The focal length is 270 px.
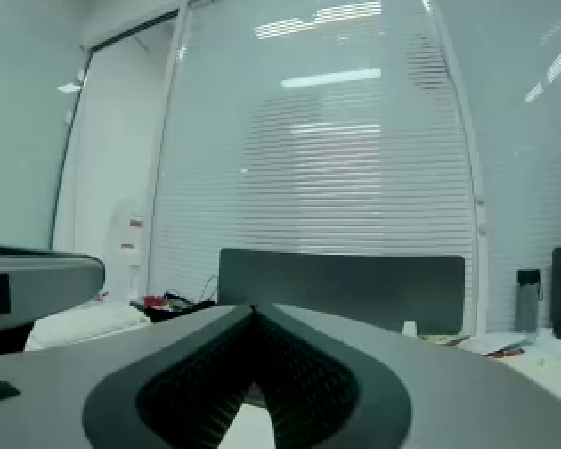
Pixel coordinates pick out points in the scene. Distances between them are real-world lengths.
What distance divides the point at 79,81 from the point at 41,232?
3.678 feet

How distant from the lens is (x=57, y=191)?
4.845 feet

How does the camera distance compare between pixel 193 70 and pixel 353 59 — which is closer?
pixel 353 59

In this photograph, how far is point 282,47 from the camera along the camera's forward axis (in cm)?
98.9

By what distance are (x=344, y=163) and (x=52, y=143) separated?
1.842m

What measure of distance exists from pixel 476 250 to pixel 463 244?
4.2cm

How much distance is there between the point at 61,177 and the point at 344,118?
179.9cm

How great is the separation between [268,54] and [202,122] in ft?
1.365

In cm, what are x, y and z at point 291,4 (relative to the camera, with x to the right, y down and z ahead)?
(6.3, -100.6, 99.1)

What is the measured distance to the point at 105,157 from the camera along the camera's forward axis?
1.338m

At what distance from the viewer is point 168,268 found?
1078 millimetres

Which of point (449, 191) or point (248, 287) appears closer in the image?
point (449, 191)

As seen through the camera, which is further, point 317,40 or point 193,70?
point 193,70

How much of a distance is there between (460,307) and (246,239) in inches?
28.38

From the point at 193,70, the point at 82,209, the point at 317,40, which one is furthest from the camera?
the point at 82,209

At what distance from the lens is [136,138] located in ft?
4.129

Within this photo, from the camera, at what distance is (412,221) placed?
813mm

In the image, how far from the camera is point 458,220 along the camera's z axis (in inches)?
30.21

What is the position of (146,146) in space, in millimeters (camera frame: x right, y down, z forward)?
(-670, -372, 1216)

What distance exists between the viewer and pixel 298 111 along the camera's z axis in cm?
95.1

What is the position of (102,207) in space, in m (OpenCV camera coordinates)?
(-0.975, -0.063, 1.316)

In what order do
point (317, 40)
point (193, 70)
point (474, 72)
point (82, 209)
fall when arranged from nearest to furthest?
point (474, 72), point (317, 40), point (193, 70), point (82, 209)

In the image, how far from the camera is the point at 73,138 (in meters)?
1.456
